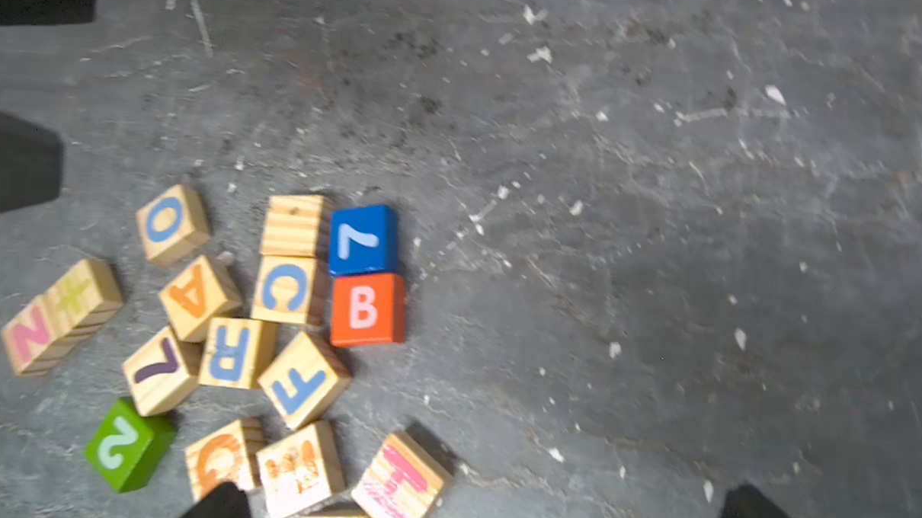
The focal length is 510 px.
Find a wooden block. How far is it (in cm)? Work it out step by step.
Position in the image: (399, 485)
Endpoints: (368, 467), (430, 508)
Apparent span = √((430 - 368)² + (508 - 467)²) = 74 px
True span ≈ 3.1 cm
Distance = focal length · true span / apparent span = 510 · 3.1 / 74 = 21.4 cm
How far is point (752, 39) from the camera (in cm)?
24.3
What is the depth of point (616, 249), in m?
0.231
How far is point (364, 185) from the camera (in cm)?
26.9
